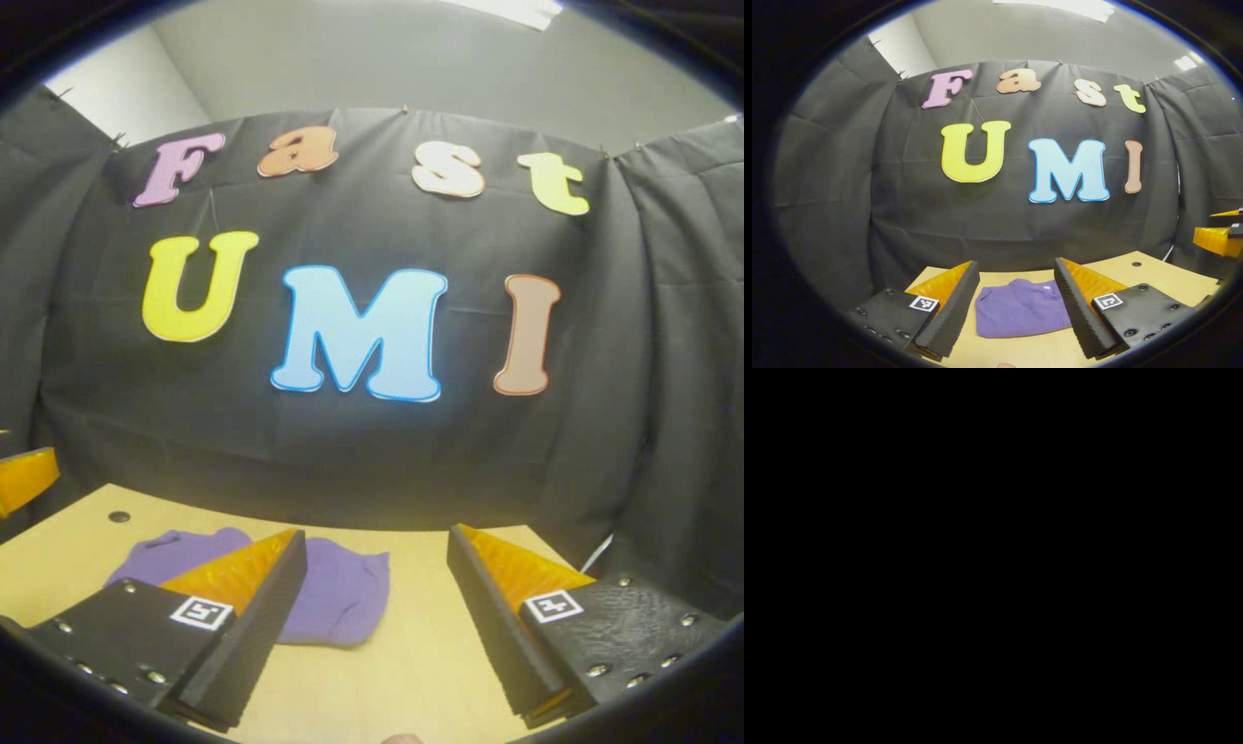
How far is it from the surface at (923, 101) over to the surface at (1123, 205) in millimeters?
Around 1205 mm.
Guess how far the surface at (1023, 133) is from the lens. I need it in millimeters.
Around 655 mm.
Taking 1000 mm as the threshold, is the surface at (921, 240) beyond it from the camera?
No.
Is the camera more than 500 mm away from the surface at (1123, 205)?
Yes.
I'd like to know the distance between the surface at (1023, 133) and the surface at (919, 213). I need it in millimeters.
Around 619 mm.
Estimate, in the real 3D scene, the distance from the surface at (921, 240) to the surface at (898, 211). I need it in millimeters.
Around 200 mm.
